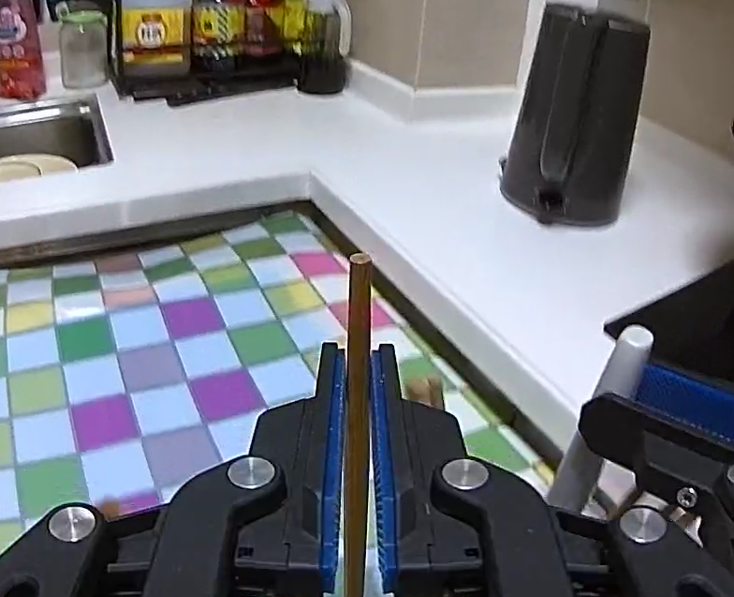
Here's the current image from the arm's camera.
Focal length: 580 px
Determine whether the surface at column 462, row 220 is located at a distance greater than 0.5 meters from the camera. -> yep
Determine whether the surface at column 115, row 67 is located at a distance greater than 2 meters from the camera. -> nope
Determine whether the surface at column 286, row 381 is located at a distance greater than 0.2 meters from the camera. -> yep
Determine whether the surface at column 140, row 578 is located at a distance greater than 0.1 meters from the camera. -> nope
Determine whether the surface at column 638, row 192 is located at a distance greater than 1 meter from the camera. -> nope
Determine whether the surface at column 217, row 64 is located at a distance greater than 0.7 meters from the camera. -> yep
